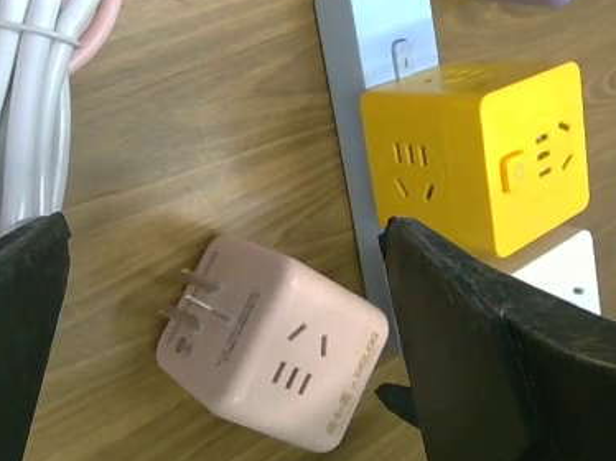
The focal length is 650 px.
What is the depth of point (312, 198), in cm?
28.5
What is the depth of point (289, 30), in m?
0.270
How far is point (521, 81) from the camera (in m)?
0.219
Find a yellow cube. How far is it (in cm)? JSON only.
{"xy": [475, 145], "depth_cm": 21.5}
